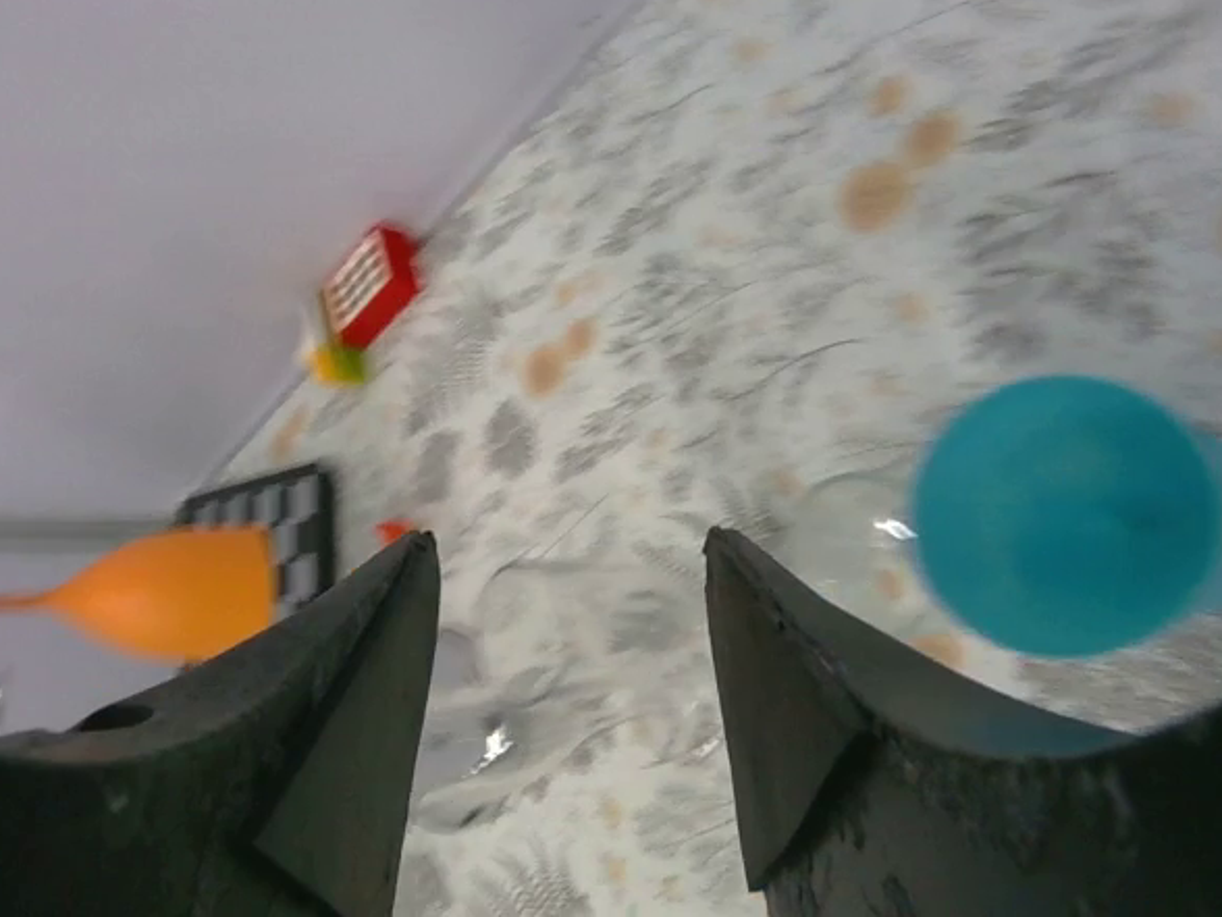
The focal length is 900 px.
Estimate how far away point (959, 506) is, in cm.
27.8
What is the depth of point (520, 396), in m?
0.667
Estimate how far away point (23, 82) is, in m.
0.551
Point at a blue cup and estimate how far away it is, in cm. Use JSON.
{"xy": [1096, 516], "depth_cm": 25.1}
